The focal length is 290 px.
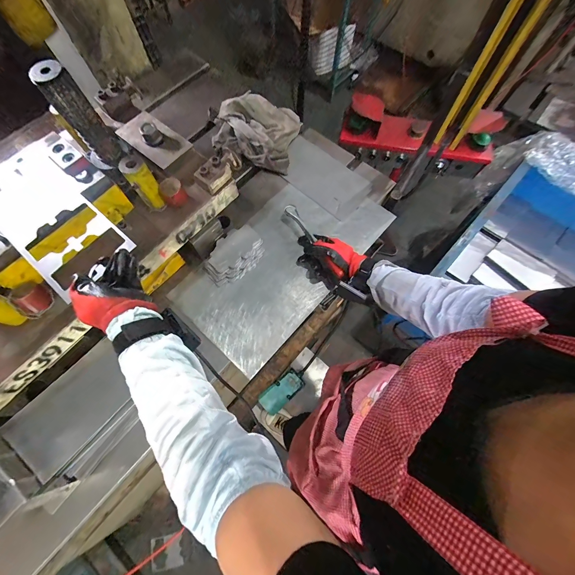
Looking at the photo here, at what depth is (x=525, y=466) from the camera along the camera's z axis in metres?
0.171

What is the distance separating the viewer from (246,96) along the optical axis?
29.53 inches

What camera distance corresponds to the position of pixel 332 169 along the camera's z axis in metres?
0.745

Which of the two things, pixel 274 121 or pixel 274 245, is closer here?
pixel 274 245

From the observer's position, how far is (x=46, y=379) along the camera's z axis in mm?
579

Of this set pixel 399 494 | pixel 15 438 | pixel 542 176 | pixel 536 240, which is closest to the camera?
pixel 399 494

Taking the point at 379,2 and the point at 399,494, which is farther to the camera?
the point at 379,2

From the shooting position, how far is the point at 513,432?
187mm

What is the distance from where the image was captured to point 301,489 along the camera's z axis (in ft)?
1.687

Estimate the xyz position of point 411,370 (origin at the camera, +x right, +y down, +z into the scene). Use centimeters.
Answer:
(11.8, 7.9, 27.3)

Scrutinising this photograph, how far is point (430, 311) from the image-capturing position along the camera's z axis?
0.431m

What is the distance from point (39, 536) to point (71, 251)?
1.613 feet

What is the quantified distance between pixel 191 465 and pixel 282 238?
0.509 meters

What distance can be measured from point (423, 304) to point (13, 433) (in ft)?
2.226

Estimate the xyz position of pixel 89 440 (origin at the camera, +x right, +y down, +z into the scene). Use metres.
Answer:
(-0.343, 0.265, 0.496)

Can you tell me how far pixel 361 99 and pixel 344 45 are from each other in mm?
1326

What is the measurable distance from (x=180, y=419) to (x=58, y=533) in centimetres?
45.9

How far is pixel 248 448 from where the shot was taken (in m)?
0.292

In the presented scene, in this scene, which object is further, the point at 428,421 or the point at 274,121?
the point at 274,121

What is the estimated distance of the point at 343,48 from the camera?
77.77 inches

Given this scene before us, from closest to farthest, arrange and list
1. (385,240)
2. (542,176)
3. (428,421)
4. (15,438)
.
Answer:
1. (428,421)
2. (15,438)
3. (542,176)
4. (385,240)

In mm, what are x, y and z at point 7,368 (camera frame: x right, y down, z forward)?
(-461, 134, 472)

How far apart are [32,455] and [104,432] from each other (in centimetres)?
9.7
